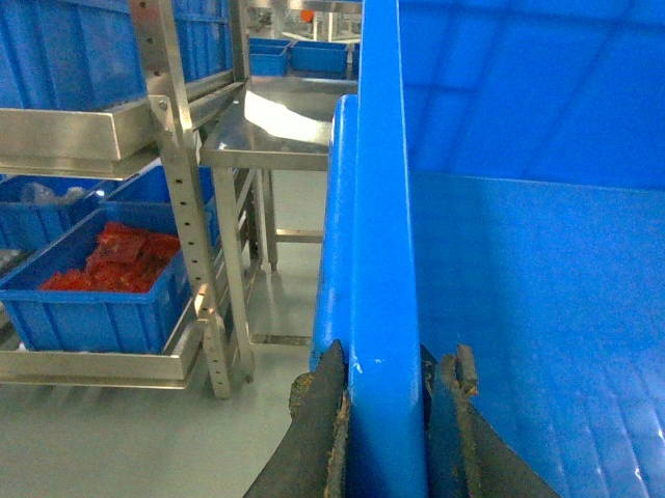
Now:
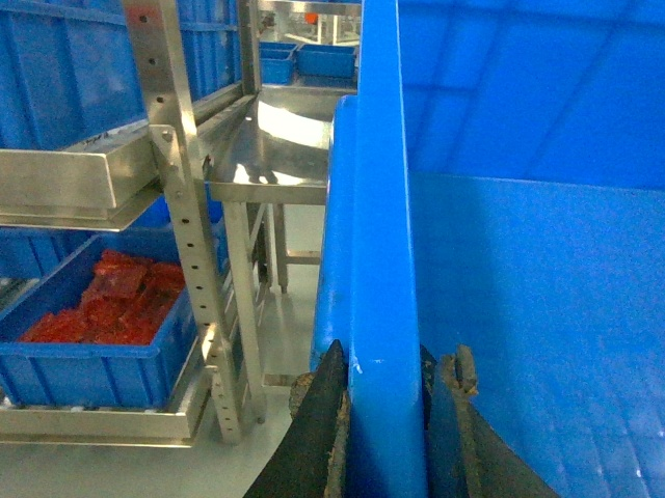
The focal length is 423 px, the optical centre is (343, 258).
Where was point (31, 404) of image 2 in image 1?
[44, 349]
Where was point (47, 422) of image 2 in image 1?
[57, 364]
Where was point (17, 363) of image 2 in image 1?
[31, 308]
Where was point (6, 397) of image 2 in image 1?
[22, 343]
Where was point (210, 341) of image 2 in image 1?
[201, 295]
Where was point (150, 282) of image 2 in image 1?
[148, 250]
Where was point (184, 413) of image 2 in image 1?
[178, 355]
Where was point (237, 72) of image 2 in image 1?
[228, 60]
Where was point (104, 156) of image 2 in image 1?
[111, 115]
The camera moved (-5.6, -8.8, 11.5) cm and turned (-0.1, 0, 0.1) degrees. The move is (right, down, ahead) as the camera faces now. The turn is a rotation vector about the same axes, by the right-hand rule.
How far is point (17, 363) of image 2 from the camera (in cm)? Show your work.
In image 1: (31, 308)
Lens distortion: small
Without the rotation = (31, 308) rotated by (0.1, 0, -0.1) degrees = (31, 308)
Parallax in y = 308 - 363 = -55 px
Pixels from centre = 308 - 258 = 50 px
Depth = (focal length · move down - pixels from centre · move ahead) / parallax = (423 · (-8.8) - 50 · 11.5) / (-55) = (-3722.4 - 575) / (-55) = -4297.4 / (-55) = 78.1 cm
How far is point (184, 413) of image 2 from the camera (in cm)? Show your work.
In image 1: (178, 355)
Lens distortion: small
Without the rotation = (178, 355) rotated by (0.1, 0, -0.1) degrees = (178, 355)
Parallax in y = 355 - 413 = -58 px
Pixels from centre = 355 - 258 = 97 px
Depth = (focal length · move down - pixels from centre · move ahead) / parallax = (423 · (-8.8) - 97 · 11.5) / (-58) = (-3722.4 - 1115.5) / (-58) = -4837.9 / (-58) = 83.4 cm
